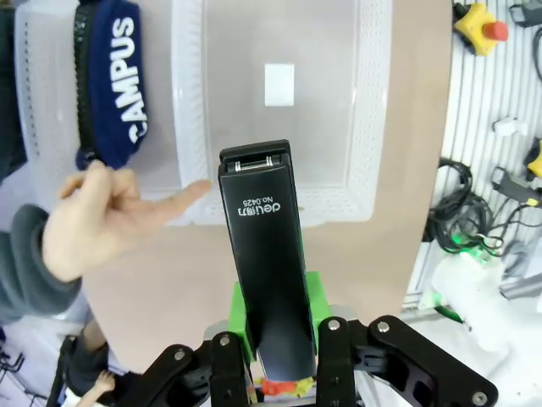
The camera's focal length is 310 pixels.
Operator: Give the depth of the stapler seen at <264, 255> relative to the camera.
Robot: 0.118 metres
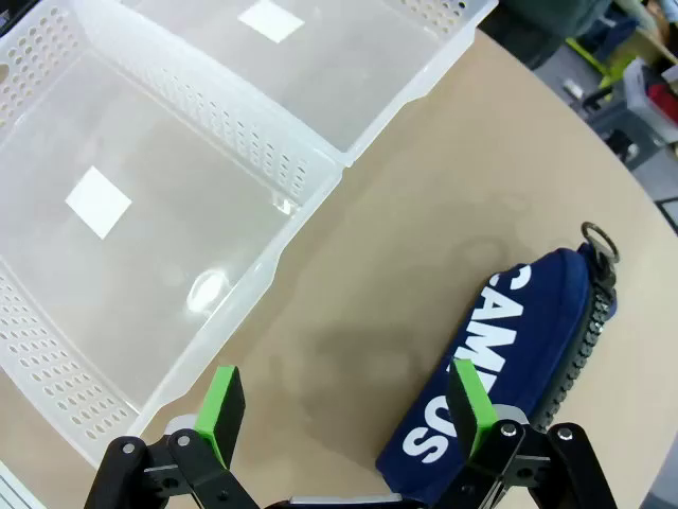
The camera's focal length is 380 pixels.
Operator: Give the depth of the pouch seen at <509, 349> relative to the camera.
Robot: 0.221 metres
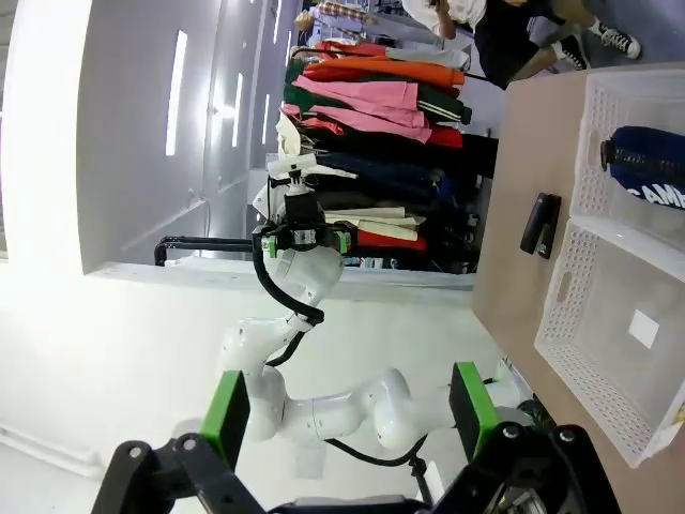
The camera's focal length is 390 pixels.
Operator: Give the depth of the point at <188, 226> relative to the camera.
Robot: 3.304 metres
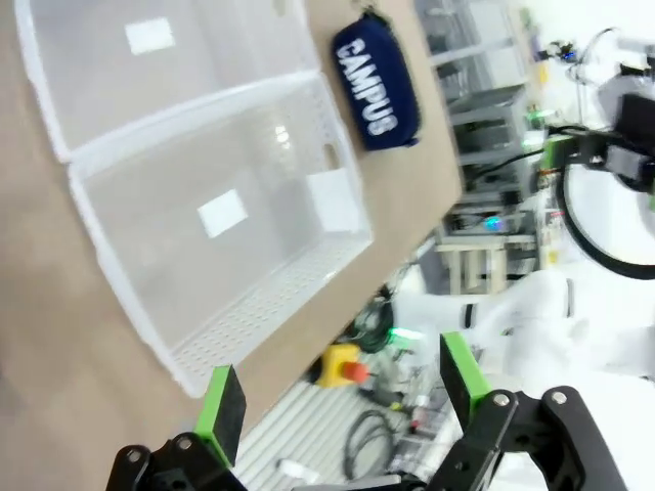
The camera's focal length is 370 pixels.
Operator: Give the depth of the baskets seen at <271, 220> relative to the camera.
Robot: 0.434 metres
